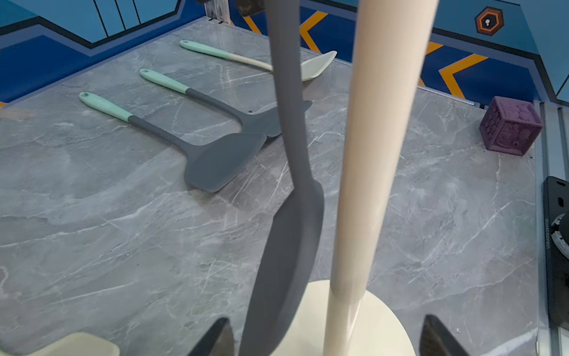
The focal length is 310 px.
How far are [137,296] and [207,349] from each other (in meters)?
0.261

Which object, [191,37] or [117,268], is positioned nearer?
[117,268]

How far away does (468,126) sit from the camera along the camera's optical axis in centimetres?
46.8

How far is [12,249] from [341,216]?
0.356 meters

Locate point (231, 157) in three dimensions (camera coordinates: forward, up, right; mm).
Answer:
(384, 24, -60)

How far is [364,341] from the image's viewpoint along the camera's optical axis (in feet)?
0.892

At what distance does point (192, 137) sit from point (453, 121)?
405 mm

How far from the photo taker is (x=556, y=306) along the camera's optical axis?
27.5 centimetres

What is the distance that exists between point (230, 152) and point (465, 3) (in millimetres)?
470

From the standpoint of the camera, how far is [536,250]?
0.322 meters

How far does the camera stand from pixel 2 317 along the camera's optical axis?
1.005 ft

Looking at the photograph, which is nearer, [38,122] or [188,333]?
[188,333]

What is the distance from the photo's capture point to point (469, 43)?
0.527 metres

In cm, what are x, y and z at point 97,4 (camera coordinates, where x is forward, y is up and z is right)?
(59.5, 29.2, -32.7)

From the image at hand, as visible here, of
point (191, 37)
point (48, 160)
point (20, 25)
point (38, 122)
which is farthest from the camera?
point (191, 37)

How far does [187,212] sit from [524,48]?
0.588m

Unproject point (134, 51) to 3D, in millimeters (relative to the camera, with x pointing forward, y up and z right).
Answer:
(623, 225, -275)

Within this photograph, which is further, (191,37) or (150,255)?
(191,37)

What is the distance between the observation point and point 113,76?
56.4cm

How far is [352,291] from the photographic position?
172 millimetres

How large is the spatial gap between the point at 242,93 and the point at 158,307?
1.089ft

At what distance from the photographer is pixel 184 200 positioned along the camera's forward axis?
38.5cm

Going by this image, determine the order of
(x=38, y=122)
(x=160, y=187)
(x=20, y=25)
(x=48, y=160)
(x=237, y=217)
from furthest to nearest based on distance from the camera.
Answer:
1. (x=20, y=25)
2. (x=38, y=122)
3. (x=48, y=160)
4. (x=160, y=187)
5. (x=237, y=217)
